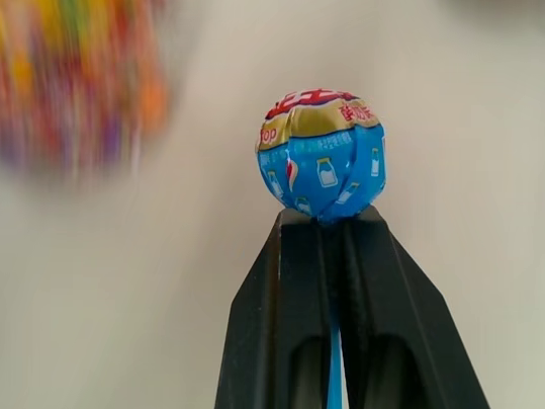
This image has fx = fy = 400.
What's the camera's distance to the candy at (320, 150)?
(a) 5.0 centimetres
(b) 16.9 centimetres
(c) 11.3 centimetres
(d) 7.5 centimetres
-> (d)
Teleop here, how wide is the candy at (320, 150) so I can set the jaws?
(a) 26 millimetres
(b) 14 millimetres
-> (a)
